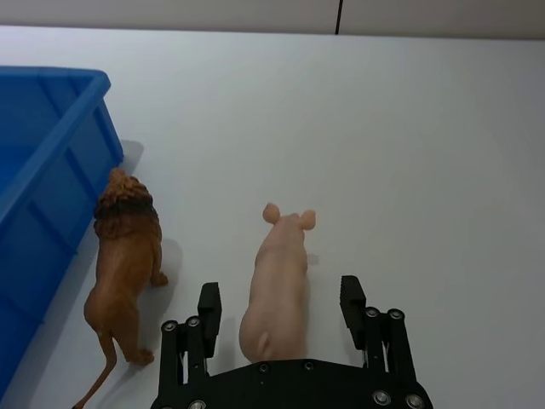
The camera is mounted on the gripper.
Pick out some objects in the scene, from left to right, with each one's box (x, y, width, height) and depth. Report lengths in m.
1. blue plastic bin: [0, 67, 123, 333], 0.196 m
2. brown lion figurine: [72, 168, 96, 241], 0.173 m

